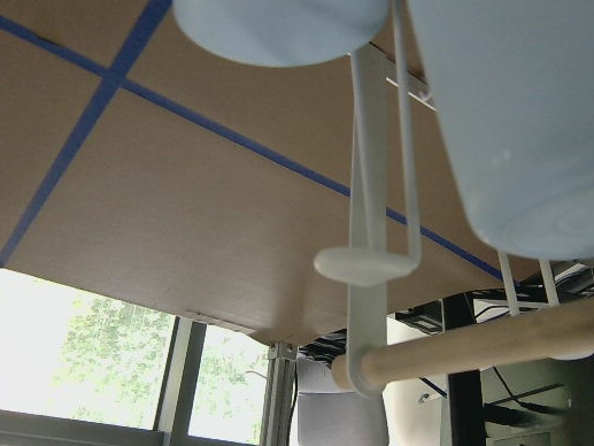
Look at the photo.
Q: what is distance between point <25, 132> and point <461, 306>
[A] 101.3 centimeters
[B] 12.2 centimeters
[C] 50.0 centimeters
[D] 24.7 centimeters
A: [C]
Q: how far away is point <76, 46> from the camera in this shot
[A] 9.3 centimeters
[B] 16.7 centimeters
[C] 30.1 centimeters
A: [C]
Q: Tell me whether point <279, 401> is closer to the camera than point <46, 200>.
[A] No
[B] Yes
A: [A]
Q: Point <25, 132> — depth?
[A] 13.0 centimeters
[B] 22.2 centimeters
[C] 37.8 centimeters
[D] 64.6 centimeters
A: [C]
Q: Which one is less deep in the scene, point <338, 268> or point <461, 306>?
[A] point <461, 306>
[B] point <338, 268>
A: [B]
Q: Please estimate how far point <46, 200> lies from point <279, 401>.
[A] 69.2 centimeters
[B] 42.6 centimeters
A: [B]
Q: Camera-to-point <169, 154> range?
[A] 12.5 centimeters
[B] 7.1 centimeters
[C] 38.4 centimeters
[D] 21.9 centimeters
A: [C]
